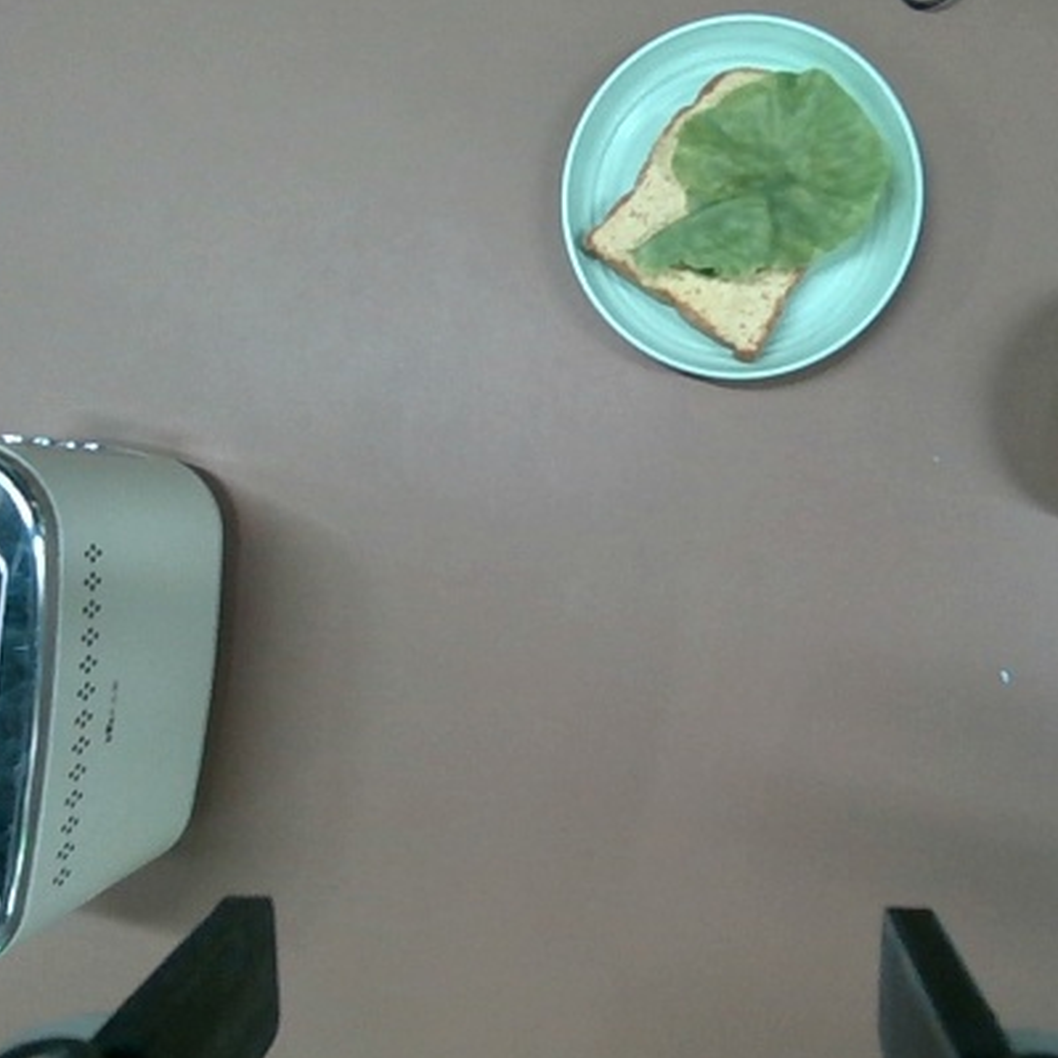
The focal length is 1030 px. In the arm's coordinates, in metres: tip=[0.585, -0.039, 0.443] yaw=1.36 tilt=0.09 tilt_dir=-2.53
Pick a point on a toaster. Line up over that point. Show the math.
Toaster: pixel (3, 600)
Where the gripper would land: (681, 659)
Gap right in the image: about -0.294 m
Gap up in the image: about 0.047 m
Image right, in the arm's axes = (cos(yaw), sin(yaw)) = (cos(1.36), sin(1.36)) = (0.209, 0.978)
Image up, in the arm's axes = (-sin(yaw), cos(yaw)) = (-0.978, 0.209)
Move = gap right * image right + gap up * image up = -0.294 * (0.209, 0.978) + 0.047 * (-0.978, 0.209) = (-0.107, -0.278) m
Target = tip + move = (0.585, -0.039) + (-0.107, -0.278) = (0.478, -0.317) m
Distance to move = sqrt((-0.107)^2 + (-0.278)^2) = 0.298 m
Lined up before the move (within 0.02 m)? 0.298 >= 0.02, so no
